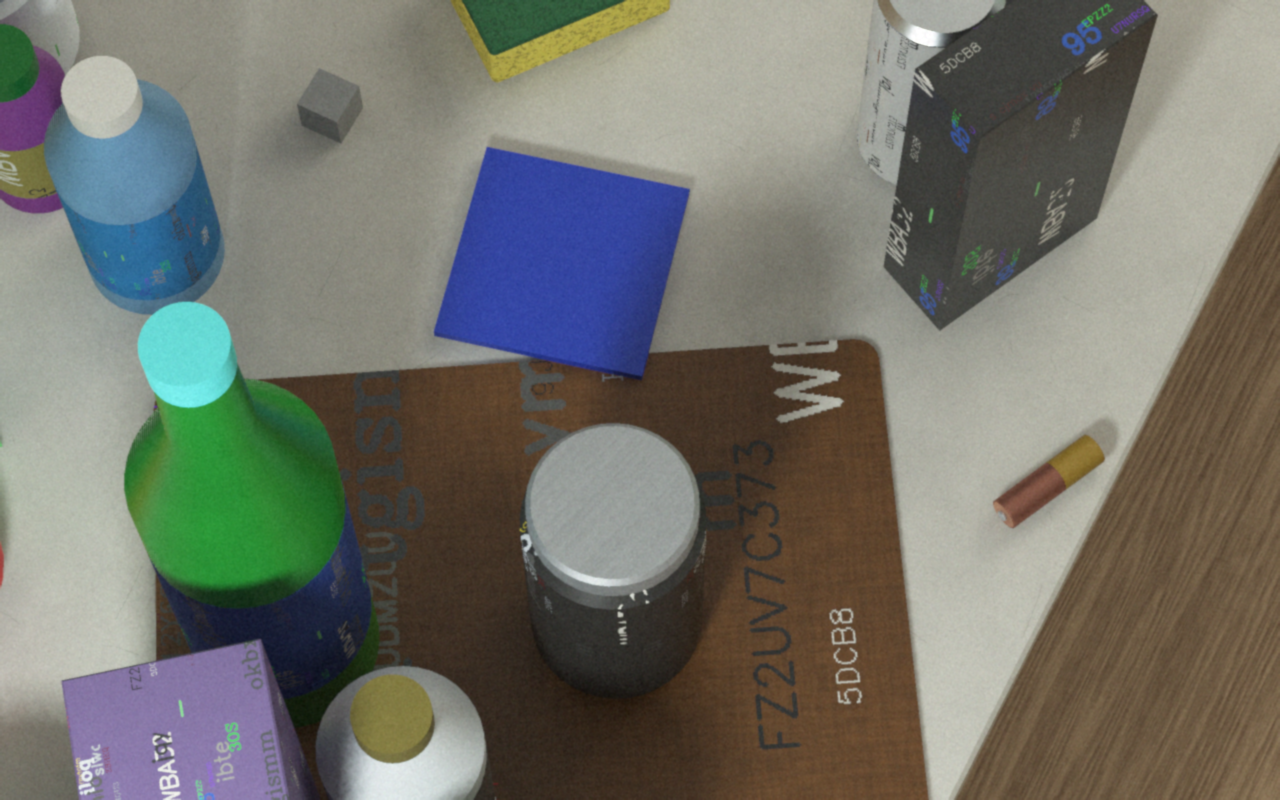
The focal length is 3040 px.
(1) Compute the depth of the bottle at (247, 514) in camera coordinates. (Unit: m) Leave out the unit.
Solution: 1.05
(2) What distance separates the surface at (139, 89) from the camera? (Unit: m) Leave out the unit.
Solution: 1.20
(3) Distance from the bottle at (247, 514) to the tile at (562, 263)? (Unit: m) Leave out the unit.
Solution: 0.30
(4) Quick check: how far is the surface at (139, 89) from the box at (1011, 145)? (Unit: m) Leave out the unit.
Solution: 0.34
